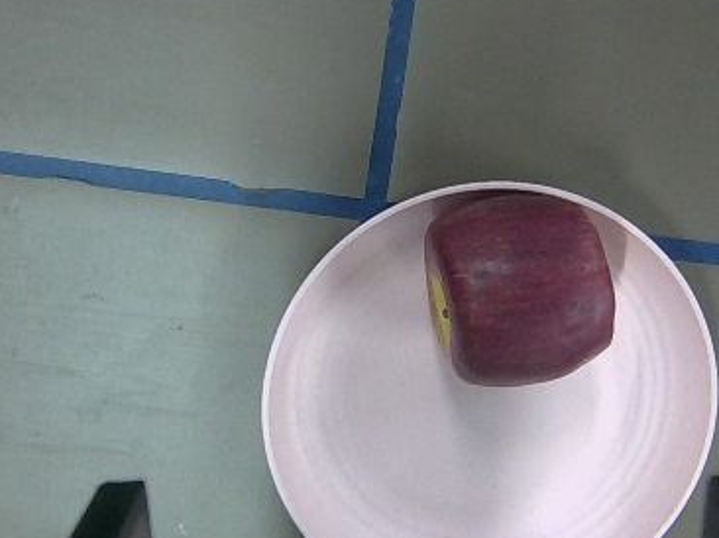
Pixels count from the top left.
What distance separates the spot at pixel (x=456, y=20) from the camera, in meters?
0.393 m
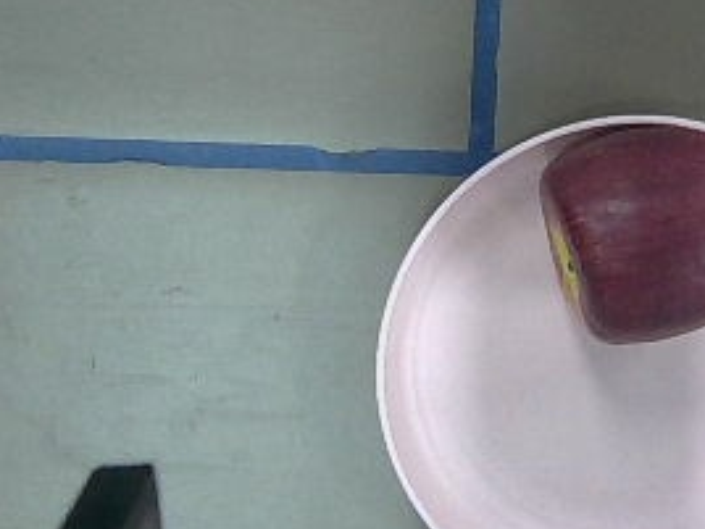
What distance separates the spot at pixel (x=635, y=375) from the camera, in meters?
0.490 m
